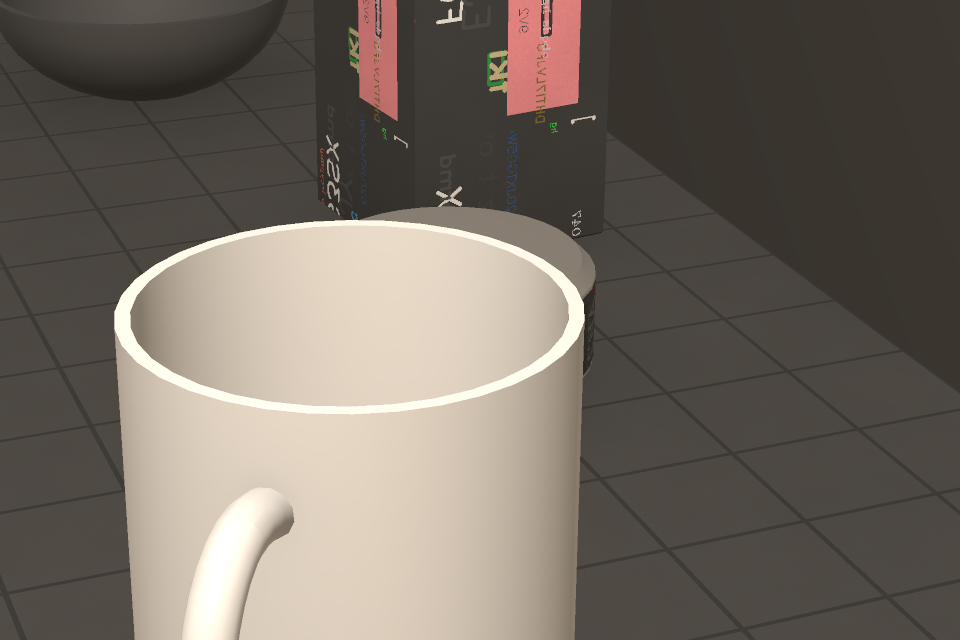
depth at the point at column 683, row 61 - 138.8 centimeters
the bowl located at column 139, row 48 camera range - 83.1 centimeters
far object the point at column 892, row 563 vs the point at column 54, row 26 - The point at column 54, row 26
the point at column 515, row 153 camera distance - 72.2 centimeters
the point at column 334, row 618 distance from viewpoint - 40.6 centimeters
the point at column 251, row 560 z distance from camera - 38.1 centimeters
